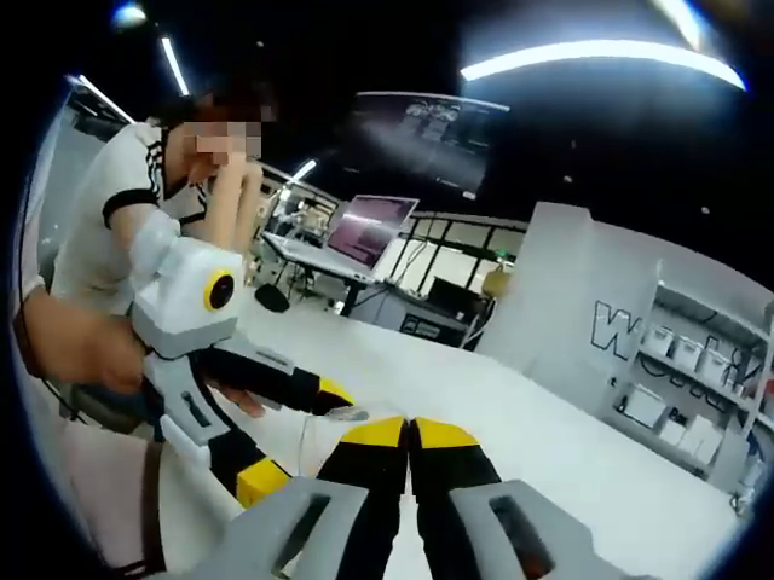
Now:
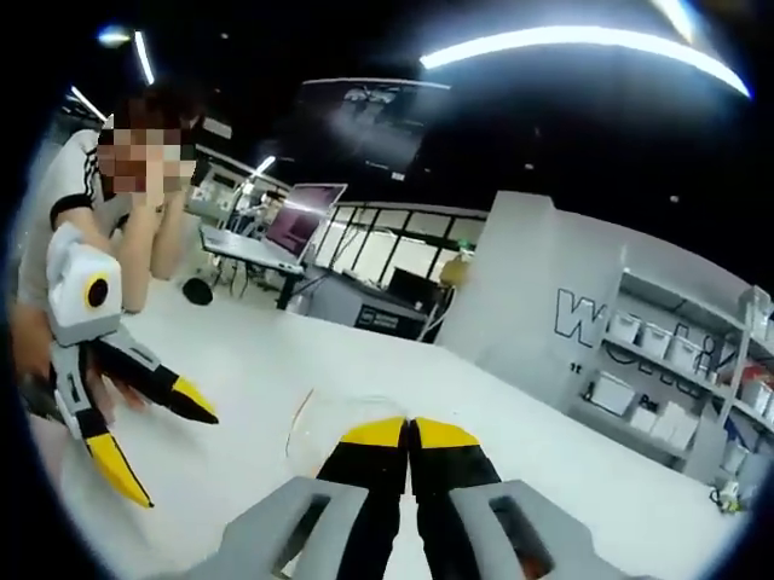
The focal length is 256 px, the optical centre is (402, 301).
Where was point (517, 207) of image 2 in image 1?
[555, 218]
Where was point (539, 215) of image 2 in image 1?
[577, 227]
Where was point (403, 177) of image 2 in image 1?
[474, 196]
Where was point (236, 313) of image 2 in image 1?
[310, 320]
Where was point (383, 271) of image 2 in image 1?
[423, 280]
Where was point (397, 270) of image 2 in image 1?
[436, 279]
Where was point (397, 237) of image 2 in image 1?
[436, 247]
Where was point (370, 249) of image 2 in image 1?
[409, 258]
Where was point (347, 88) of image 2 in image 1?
[407, 103]
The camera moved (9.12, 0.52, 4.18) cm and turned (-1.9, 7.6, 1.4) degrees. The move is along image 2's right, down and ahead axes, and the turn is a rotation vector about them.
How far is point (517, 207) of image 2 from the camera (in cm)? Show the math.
In image 1: (555, 218)
Lens distortion: too large to triangulate
Depth by eye ≈ 273.6 cm
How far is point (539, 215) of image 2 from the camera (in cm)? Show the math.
In image 1: (577, 227)
Lens distortion: too large to triangulate
Depth by eye ≈ 256.3 cm
